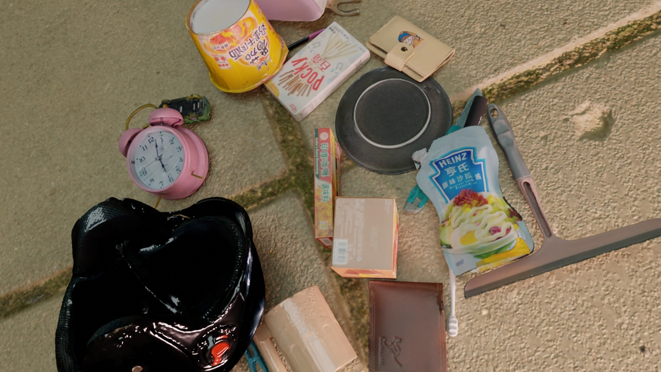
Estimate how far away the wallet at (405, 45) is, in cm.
73.1
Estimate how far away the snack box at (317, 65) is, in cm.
75.7
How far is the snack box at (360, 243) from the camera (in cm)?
62.5
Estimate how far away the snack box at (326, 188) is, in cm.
66.6
